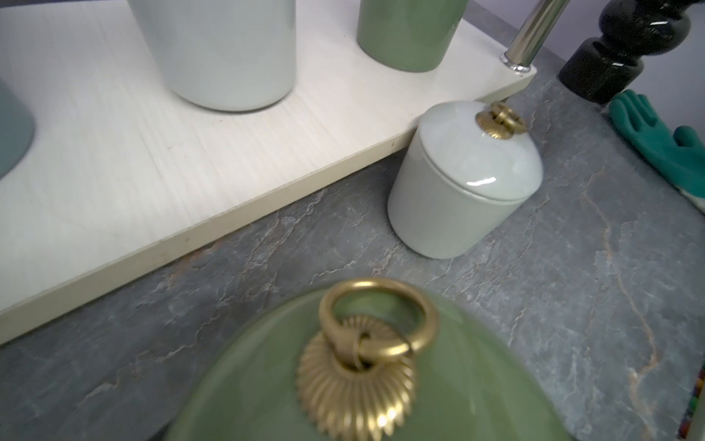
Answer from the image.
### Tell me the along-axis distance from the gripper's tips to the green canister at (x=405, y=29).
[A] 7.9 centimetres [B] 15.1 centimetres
B

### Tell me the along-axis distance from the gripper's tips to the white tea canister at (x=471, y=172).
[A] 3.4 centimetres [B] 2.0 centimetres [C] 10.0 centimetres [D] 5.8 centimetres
D

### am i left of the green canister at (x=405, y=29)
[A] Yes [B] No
A

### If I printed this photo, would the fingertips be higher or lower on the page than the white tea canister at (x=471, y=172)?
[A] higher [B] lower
B

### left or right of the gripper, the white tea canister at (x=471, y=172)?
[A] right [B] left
A

